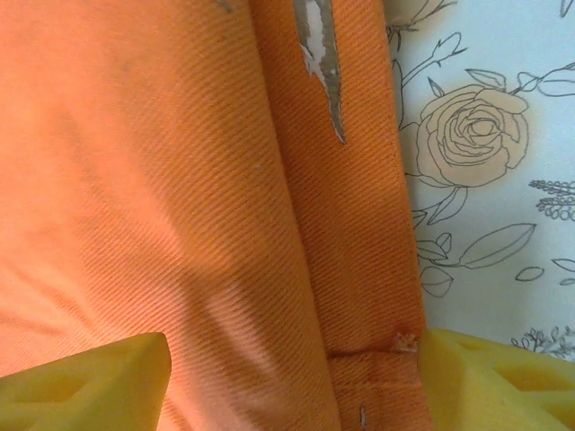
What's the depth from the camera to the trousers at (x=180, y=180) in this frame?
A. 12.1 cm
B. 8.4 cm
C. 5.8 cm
B
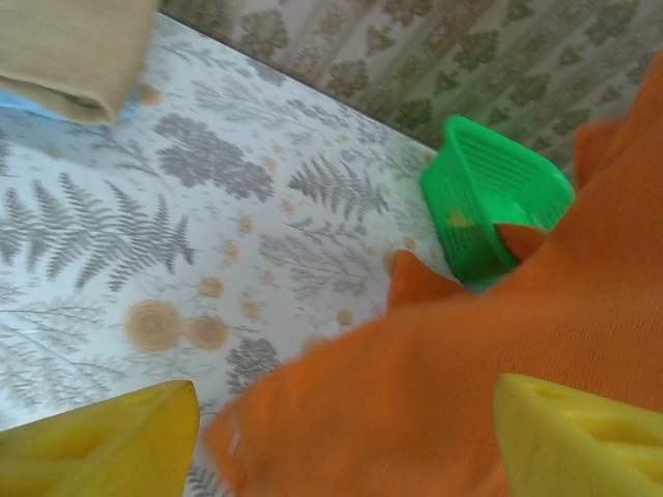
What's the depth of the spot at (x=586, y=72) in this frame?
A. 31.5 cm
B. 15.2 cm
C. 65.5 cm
C
